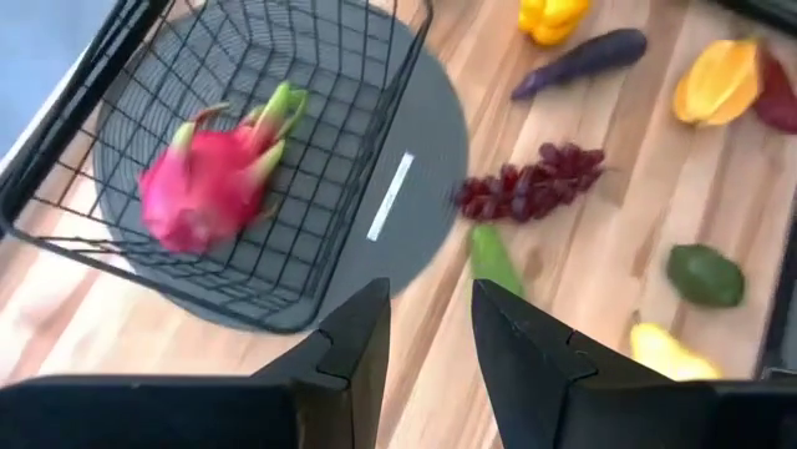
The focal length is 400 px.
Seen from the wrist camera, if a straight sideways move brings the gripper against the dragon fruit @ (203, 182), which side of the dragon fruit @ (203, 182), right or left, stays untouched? left
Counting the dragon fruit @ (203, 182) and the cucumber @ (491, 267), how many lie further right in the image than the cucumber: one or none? none
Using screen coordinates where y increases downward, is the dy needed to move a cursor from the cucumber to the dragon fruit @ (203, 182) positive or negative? negative
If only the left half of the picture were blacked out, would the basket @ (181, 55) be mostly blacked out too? yes
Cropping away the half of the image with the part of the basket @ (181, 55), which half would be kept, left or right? right
